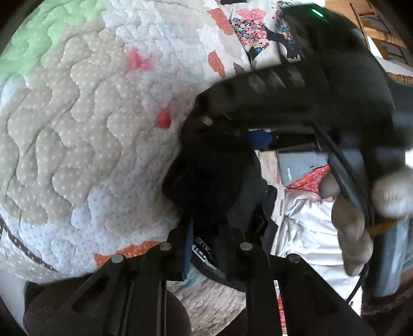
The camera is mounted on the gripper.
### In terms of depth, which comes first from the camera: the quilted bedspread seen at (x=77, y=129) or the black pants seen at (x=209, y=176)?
The quilted bedspread is closer to the camera.

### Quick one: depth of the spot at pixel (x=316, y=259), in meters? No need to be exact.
Looks like 0.58 metres.

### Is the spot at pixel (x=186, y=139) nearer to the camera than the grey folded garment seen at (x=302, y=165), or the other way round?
The nearer one is the spot at pixel (x=186, y=139).

